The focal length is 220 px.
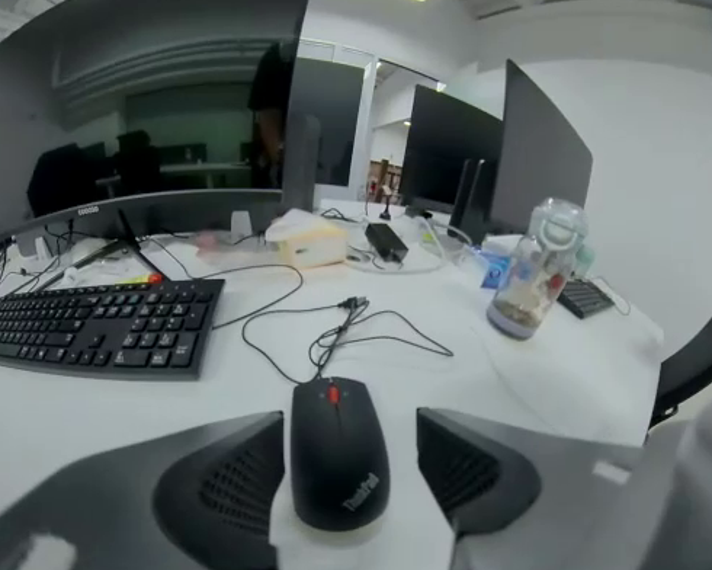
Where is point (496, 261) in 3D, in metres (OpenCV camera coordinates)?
(0.268, -0.050, 0.382)

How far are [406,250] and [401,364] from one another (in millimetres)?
263

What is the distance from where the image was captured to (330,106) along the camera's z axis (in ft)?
1.71

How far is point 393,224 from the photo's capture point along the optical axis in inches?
23.94

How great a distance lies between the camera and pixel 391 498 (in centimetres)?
9.5

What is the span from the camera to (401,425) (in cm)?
14.1

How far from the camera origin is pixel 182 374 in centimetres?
13.0

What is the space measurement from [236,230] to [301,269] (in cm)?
20.1

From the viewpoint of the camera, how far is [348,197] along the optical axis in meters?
2.73

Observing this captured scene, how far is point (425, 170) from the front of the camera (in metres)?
0.66

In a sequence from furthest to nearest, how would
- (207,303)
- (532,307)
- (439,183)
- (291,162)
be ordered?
(439,183), (291,162), (532,307), (207,303)

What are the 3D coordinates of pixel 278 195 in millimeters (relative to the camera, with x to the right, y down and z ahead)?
(-107, -126, 287)

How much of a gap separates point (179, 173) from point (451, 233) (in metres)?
0.67

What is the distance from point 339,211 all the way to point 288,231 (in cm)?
45.2

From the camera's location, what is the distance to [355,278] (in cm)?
33.4

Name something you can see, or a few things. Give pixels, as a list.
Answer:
- clear bottle (534, 268)
- black keyboard (100, 323)

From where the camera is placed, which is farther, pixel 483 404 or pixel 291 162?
pixel 291 162

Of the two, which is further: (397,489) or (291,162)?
(291,162)
